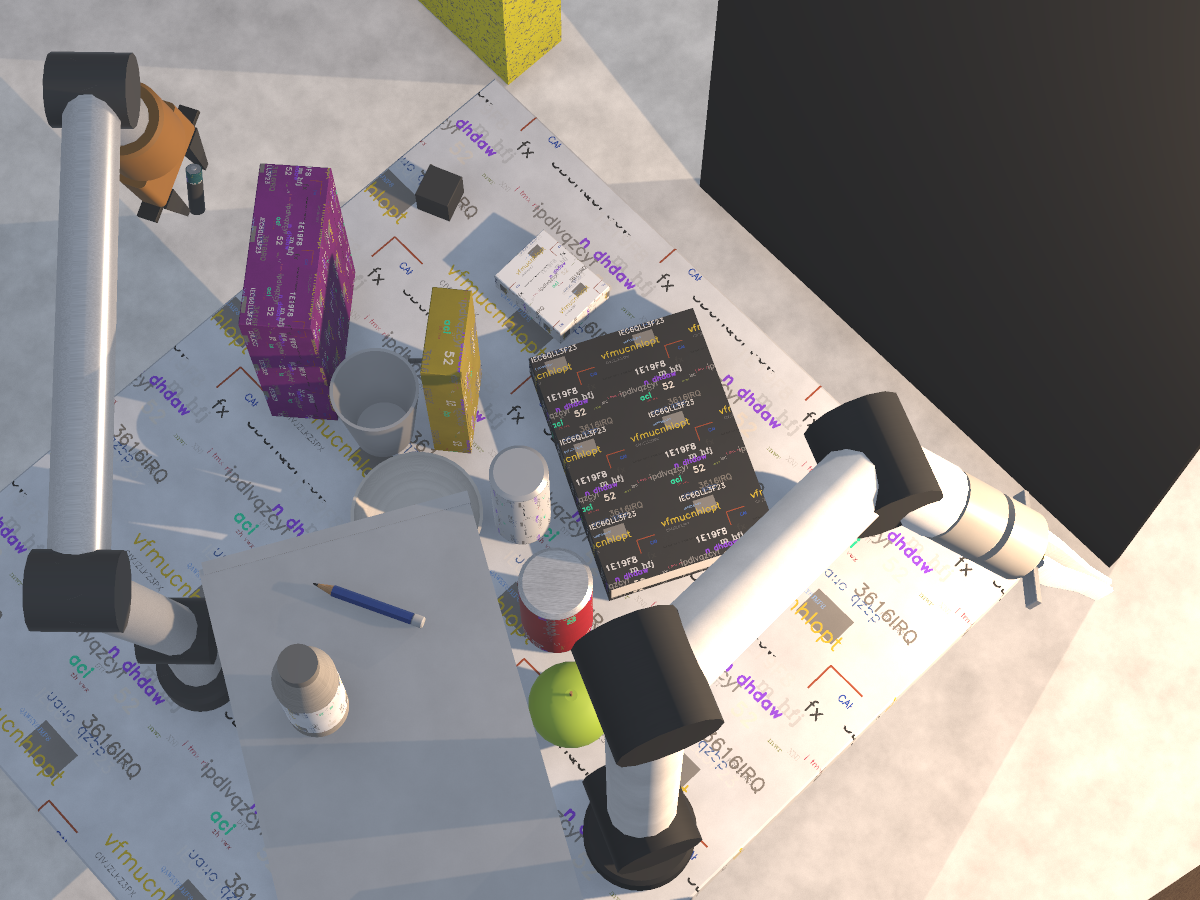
Query: Work out how far the pencil at column 373, row 605 is from the camera's viewpoint. I need it in feet.
Result: 6.0
Query: i need the depth for the can at column 520, row 494
I need it in feet.
Result: 6.6
Query: Can you tell if the spot at pixel column 743, row 300 is closer to the camera than the box at column 297, row 289? True or false?
Result: false
Query: Range to the spot at pixel column 445, row 326, in feet?
Result: 6.6
Query: From where this photo was taken, how far away is the spot at pixel column 612, row 437, in feet?
Result: 7.0
Query: How far is the spot at pixel column 525, row 597 from where the picture was taken, in feet?
Result: 6.6
Query: Which one's further back, the spot at pixel column 217, row 303 or the spot at pixel column 460, row 523?
Result: spot at pixel column 217, row 303
